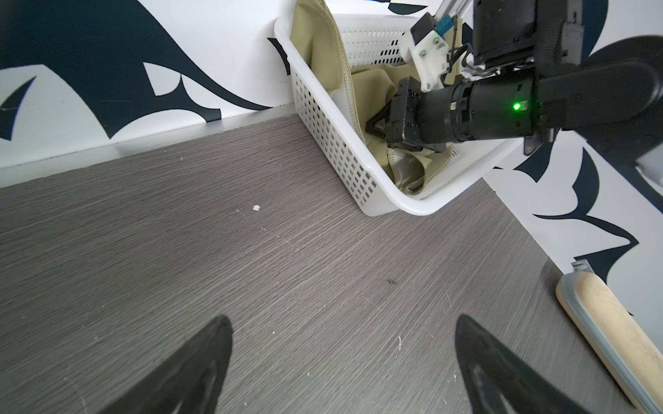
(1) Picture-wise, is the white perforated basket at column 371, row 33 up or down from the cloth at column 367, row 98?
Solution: Up
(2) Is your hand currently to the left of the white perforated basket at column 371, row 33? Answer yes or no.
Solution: Yes
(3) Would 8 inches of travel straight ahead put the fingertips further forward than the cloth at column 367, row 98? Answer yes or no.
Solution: No
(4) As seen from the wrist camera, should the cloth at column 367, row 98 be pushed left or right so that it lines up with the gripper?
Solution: Left
